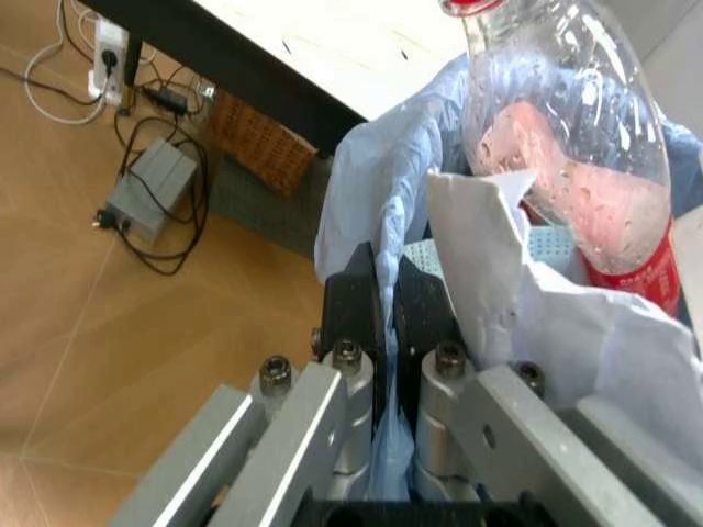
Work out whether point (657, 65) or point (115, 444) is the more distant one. Point (657, 65).
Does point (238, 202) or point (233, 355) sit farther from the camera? Point (238, 202).
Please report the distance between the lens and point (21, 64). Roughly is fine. 0.98 m.
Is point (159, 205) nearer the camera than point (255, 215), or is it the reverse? Point (159, 205).
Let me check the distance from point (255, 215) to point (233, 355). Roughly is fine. 0.35 m.
